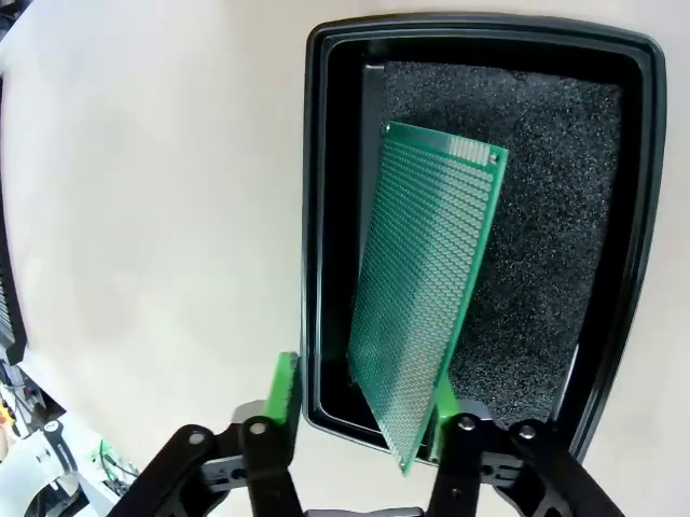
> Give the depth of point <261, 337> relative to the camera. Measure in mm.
228 millimeters
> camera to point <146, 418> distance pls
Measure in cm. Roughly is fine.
33 centimeters
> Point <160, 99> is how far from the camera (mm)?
221 millimeters
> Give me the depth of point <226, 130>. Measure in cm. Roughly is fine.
20 centimeters
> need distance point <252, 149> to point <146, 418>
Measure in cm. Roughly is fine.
29 centimeters
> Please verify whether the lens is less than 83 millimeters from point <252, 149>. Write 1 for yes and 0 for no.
0
